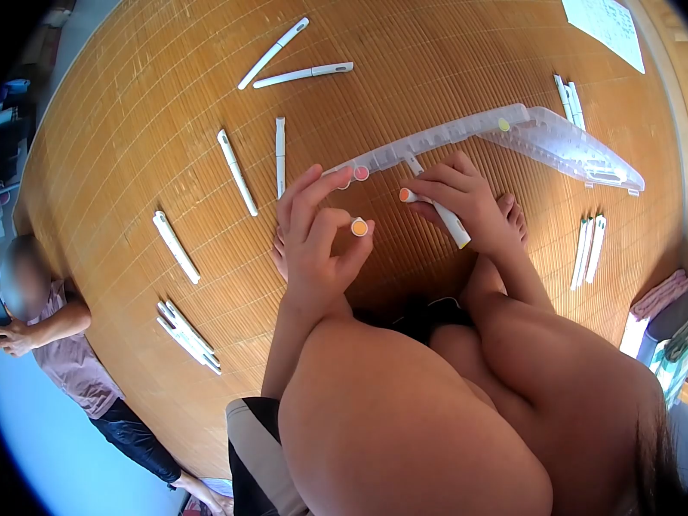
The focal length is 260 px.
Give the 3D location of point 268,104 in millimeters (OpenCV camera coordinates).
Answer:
(-105, -206, 299)

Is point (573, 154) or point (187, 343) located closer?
point (573, 154)

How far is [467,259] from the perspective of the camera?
372 mm

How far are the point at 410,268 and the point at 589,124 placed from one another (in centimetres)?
42.7

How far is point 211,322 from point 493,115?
0.50 metres

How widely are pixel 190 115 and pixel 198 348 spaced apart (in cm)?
42.0

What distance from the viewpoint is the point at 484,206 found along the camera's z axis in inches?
7.51

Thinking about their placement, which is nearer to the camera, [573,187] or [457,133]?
[457,133]

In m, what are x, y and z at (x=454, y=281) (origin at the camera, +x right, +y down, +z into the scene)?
(0.170, 0.036, 0.379)

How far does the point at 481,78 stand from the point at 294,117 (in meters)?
0.27

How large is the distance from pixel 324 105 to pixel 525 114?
0.24 m

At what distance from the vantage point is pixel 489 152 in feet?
1.01

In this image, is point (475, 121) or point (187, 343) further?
point (187, 343)

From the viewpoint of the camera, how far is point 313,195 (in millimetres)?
172

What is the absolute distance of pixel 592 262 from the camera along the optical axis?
0.33 meters

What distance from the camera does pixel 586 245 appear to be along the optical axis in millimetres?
321

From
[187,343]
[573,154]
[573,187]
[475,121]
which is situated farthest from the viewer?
[187,343]

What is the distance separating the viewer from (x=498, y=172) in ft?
1.03

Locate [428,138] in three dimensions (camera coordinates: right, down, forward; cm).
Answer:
(6.2, -8.9, 17.4)

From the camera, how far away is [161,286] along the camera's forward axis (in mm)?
411

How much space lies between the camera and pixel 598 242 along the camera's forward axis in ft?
1.03

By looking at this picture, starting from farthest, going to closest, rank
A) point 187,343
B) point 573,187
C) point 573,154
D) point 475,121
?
1. point 187,343
2. point 573,187
3. point 573,154
4. point 475,121

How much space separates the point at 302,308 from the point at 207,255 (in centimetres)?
24.4
